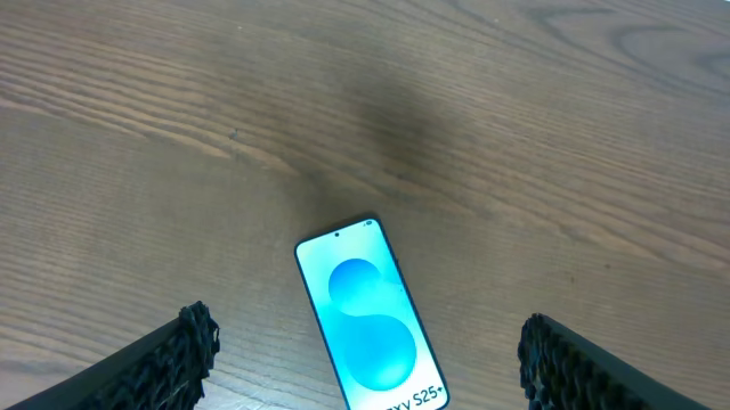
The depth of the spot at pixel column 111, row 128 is 31.6 centimetres.
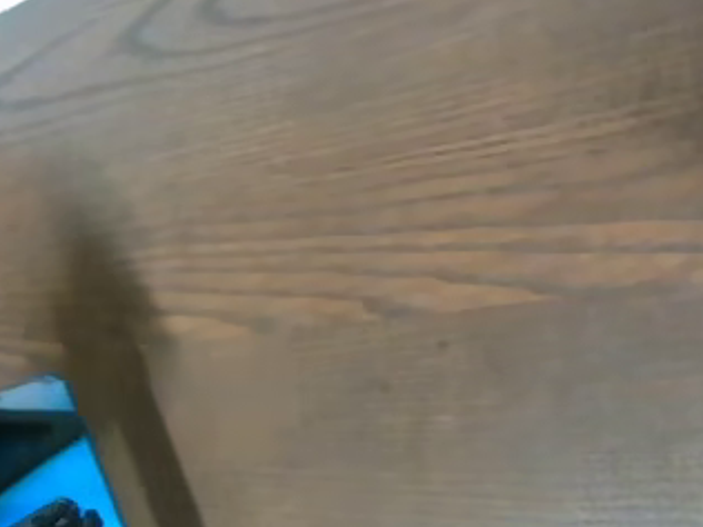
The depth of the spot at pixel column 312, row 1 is 47.9 centimetres.
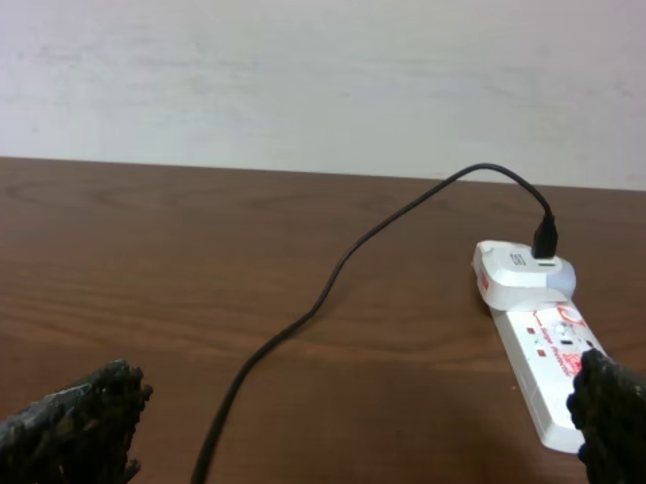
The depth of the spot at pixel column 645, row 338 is 34.3 centimetres.
